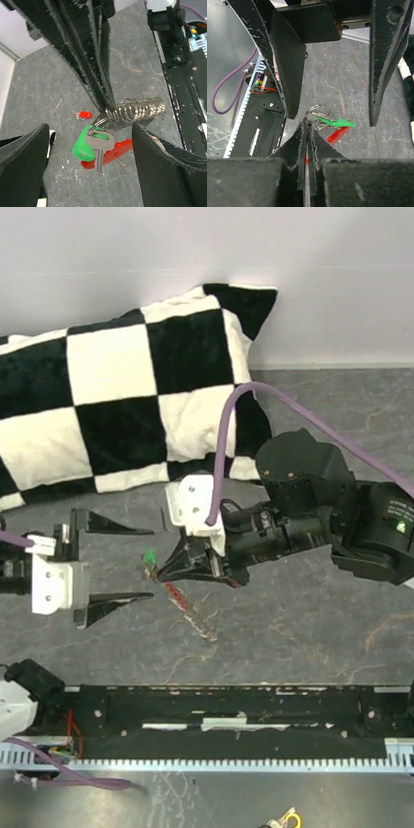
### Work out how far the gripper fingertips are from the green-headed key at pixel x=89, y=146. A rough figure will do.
21 mm.

